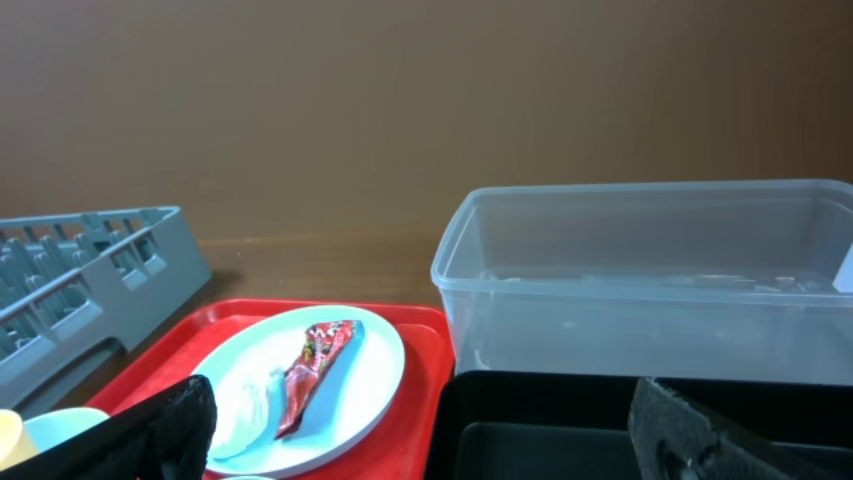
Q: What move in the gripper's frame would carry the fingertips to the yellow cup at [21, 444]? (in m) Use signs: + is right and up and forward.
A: -0.221, -0.130, 0.095
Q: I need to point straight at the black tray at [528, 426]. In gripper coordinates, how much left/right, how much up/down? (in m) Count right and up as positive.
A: 0.073, -0.172
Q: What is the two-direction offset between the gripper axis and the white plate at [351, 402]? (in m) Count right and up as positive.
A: -0.057, -0.186
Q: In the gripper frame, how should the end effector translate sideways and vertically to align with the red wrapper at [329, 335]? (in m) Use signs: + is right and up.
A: -0.088, -0.178
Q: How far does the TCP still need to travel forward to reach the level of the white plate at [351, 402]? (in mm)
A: 183
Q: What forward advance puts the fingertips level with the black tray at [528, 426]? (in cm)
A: 14.8
